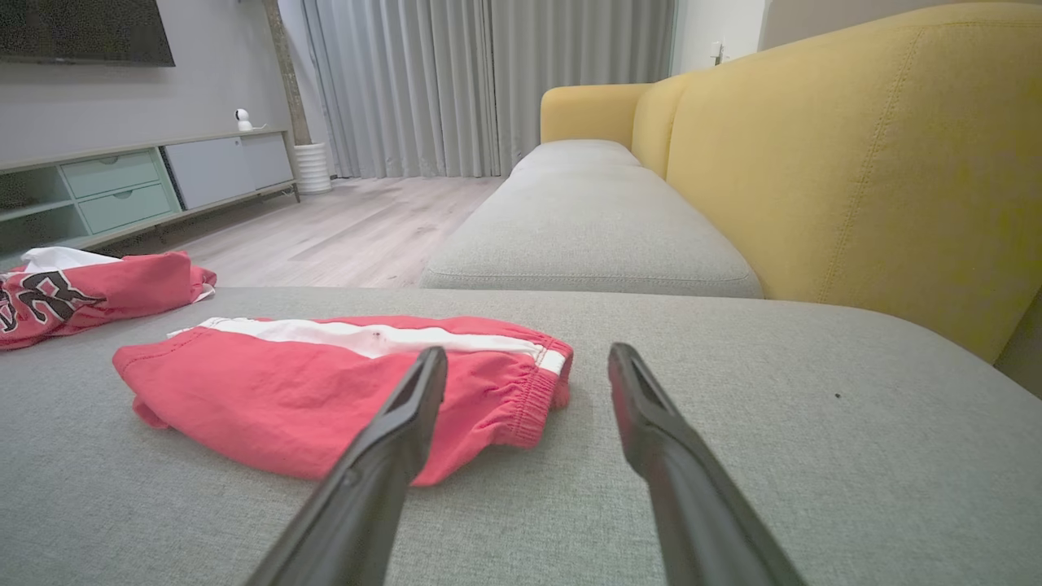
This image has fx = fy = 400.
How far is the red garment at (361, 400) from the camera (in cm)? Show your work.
Actual size ≈ 28.1 cm
Edges: (135, 397), (568, 403)
Size in pixels = √((568 - 135)² + (403 - 397)²) = 433 px
Depth = focal length × actual size / size in pixels = 400 × 28.1 / 433 = 26.0 cm
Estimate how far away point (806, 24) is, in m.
1.153
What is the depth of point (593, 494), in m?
0.210
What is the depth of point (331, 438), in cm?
21.9
